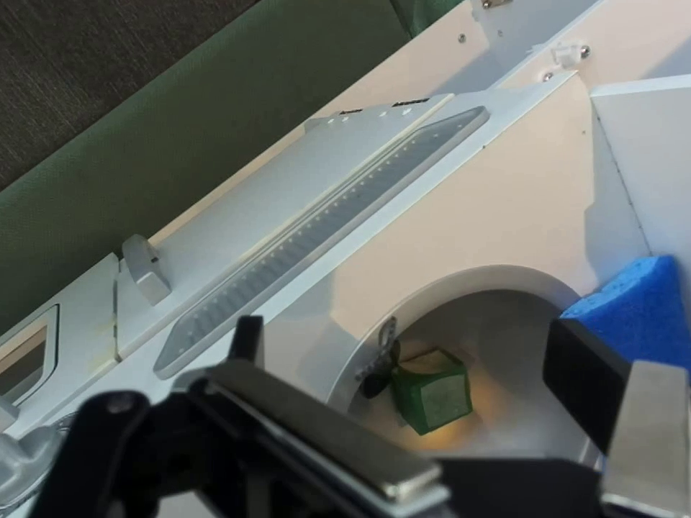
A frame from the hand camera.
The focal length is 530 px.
Question: What's the 3D distance the point at (678, 497) to the point at (644, 147)? I need it in centimeters. Tell me briefly.
Answer: Around 19.3 cm.

Question: Compute the norm of the vector from the point at (540, 321) to the point at (671, 348). I need it in centimeters. Tell me briefly.
Answer: Roughly 5.7 cm in a straight line.

Question: How much more remote from the camera is the point at (540, 321) than the point at (678, 497)? I need it in centimeters. Answer in a sentence.
Answer: The point at (540, 321) sits 19.1 cm further back.

Question: Can you see whether the point at (354, 140) or the point at (175, 33) is farther from the camera? Answer in a sentence.
Answer: It would be the point at (175, 33).

Question: Which one is farther, camera-wise: the point at (644, 147) or the point at (70, 29)? Answer in a sentence.
Answer: The point at (70, 29) sits farther back.

